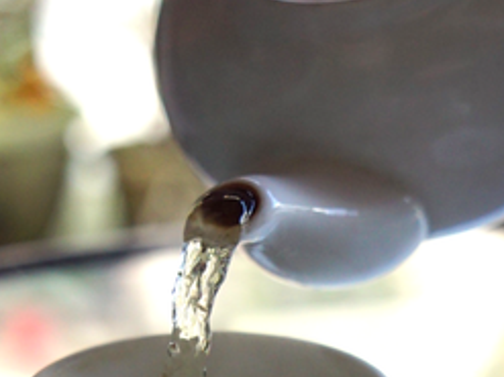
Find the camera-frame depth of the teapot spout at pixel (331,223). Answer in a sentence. Judging by eye, the teapot spout at pixel (331,223) is 0.463 m from the camera.
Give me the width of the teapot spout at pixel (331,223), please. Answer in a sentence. To grasp the teapot spout at pixel (331,223), the gripper must open about 0.033 m.
